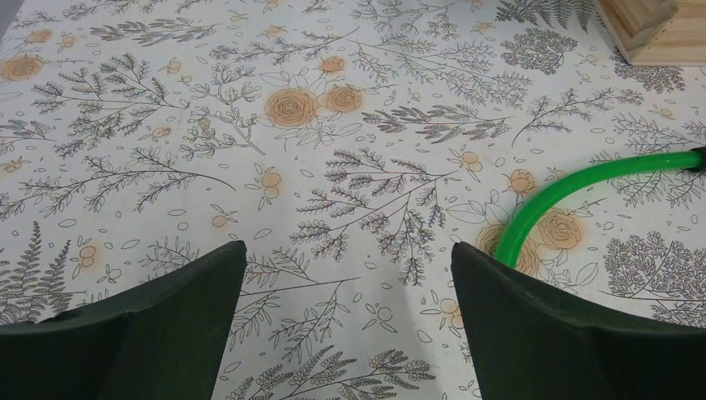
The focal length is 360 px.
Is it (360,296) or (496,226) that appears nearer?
(360,296)

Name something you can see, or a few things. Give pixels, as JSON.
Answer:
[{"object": "green cable", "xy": [545, 198]}]

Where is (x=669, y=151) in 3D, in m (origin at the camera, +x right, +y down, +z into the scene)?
(0.232, -0.039, 0.261)

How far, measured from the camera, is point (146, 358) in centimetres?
7.9

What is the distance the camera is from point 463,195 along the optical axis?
238 millimetres

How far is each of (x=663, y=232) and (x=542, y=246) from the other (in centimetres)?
8.4

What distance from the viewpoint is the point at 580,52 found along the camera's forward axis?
31.1 cm

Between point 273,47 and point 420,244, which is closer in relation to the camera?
point 420,244

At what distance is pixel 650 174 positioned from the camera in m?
0.250

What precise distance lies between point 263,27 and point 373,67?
4.25 inches

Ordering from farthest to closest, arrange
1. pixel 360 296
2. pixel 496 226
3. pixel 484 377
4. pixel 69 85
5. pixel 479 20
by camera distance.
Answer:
pixel 479 20 > pixel 69 85 > pixel 496 226 > pixel 360 296 > pixel 484 377

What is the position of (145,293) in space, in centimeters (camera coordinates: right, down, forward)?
(-5.4, 2.3, 9.1)

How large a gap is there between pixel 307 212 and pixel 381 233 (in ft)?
0.161

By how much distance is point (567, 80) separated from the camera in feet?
0.963

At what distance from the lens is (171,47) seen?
301mm

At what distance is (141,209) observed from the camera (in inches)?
8.96

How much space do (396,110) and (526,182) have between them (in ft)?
0.349

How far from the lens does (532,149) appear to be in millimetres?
258
